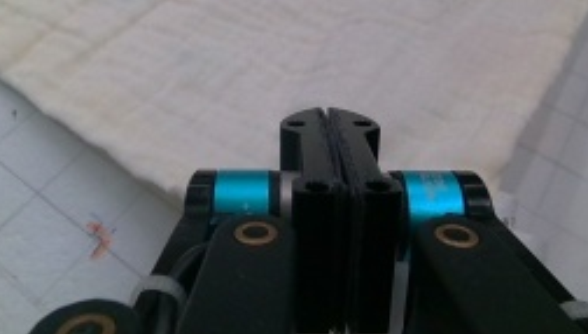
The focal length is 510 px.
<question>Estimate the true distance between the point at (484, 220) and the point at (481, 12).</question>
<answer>Estimated: 13.0 cm.</answer>
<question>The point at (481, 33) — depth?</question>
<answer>18.1 cm from the camera.</answer>
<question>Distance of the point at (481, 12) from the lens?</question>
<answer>About 18.7 cm from the camera.</answer>
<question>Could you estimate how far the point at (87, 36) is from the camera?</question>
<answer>17.0 cm, roughly.</answer>
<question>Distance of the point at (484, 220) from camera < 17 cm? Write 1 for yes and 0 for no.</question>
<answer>1</answer>
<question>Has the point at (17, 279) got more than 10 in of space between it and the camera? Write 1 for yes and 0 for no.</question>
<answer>0</answer>
